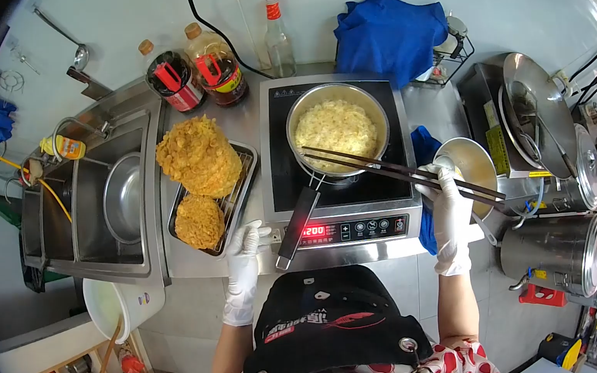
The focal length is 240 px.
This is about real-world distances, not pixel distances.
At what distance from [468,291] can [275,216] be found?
405 millimetres

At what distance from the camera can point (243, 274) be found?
0.35 meters

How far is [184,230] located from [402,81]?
70.2 cm

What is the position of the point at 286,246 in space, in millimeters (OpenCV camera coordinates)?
(-21, 100, 392)

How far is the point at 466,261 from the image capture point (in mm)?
288

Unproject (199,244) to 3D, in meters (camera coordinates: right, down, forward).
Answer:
(-0.254, 0.143, 0.555)

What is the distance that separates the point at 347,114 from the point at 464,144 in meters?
0.38

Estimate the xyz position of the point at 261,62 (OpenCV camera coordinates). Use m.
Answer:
(-0.122, -0.380, 0.655)

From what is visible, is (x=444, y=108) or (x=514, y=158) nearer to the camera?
(x=514, y=158)

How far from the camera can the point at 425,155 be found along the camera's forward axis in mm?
582

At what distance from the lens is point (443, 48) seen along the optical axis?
1.559 feet

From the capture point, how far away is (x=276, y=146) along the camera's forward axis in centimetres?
52.8

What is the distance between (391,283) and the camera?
1.26 metres

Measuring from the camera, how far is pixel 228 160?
0.52 metres

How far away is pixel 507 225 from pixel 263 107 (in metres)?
1.61

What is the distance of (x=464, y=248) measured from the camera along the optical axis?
0.936 feet

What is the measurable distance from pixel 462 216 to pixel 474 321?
20.5 cm

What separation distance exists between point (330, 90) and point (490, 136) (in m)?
0.58

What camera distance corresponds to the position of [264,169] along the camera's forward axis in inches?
20.46
